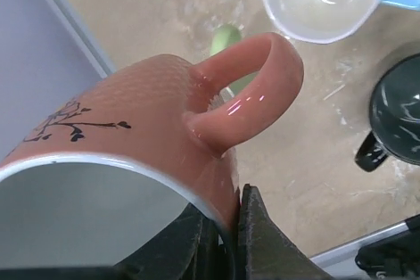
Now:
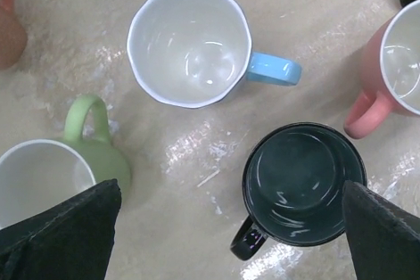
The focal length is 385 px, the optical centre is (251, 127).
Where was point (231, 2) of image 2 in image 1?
out of view
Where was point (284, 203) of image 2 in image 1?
[408, 118]
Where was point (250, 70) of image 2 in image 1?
[382, 2]
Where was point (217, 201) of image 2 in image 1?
[342, 112]
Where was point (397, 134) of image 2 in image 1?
out of view
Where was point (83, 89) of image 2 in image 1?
[216, 11]
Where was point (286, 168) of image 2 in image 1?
[412, 85]
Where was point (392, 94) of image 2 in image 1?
out of view
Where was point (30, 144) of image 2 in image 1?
hidden
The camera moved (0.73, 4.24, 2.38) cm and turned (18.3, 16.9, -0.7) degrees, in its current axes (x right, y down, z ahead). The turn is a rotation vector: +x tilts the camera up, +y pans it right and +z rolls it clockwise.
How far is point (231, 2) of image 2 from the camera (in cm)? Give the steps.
In image 1: out of view, so can't triangulate
Depth ≈ 24.9 cm
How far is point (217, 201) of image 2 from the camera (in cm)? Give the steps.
In image 1: (342, 112)
Lens distortion: small
Without the rotation = (342, 112) rotated by (-18.3, -16.9, 0.7) degrees = (226, 238)
Disparity in y = 238 - 201 = 37 px
Pixels from centre = 238 - 127 = 111 px
Depth = (focal length × move down - pixels from centre × move ahead) / disparity = (385 × 4.24 - 111 × 2.38) / 37 = (1632.4 - 264.18) / 37 = 1368.22 / 37 = 37.0 cm
